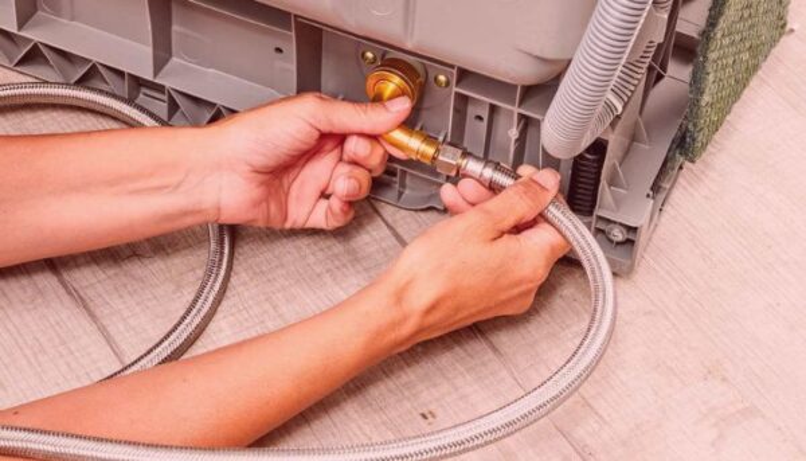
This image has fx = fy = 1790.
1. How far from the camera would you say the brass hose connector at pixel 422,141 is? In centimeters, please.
125.5 cm
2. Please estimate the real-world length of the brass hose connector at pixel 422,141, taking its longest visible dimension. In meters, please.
0.120 m
